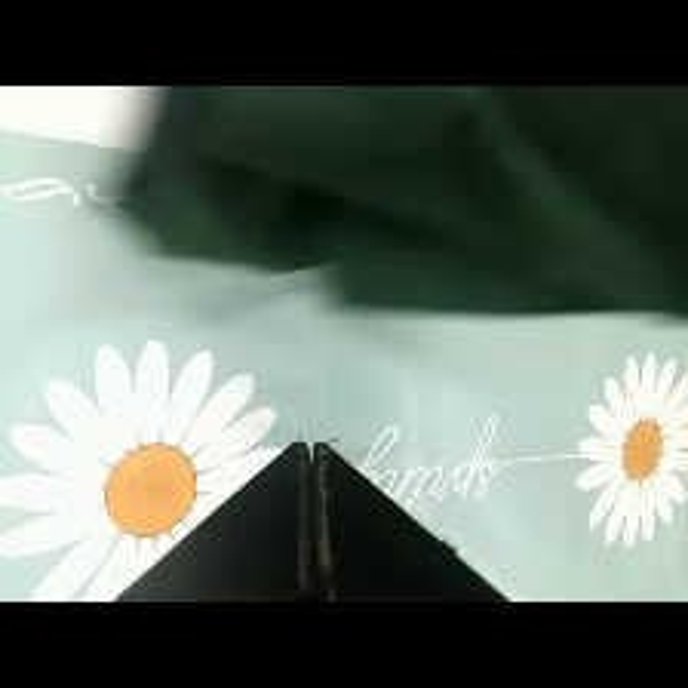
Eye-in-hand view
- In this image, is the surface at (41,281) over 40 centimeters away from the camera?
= No.
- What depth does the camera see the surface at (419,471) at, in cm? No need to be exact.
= 37
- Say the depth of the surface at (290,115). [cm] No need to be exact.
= 31
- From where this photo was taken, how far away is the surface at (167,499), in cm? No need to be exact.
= 30
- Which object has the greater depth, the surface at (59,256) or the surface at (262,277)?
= surface at (262,277)
